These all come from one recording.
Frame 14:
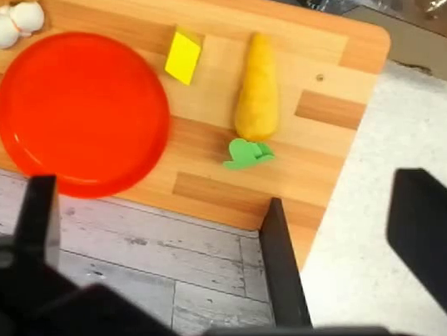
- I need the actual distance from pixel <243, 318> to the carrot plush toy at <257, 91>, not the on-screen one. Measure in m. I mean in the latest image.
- 0.214 m
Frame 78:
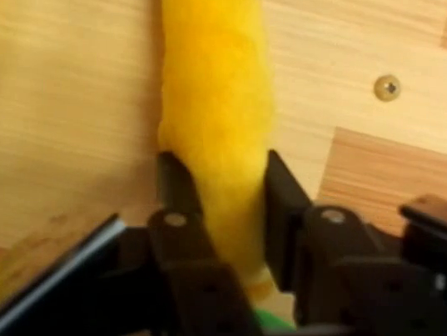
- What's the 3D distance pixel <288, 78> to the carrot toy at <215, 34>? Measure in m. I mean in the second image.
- 0.039 m
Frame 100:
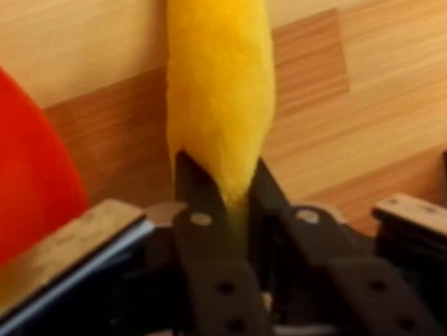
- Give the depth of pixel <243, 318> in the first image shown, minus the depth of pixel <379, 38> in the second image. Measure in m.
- 0.375 m
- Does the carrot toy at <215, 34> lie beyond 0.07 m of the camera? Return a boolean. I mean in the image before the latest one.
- true
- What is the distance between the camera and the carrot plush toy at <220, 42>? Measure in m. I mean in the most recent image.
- 0.154 m
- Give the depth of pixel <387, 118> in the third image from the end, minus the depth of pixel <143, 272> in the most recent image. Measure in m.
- 1.143 m
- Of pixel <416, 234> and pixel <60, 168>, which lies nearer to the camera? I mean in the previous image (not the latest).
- pixel <416, 234>
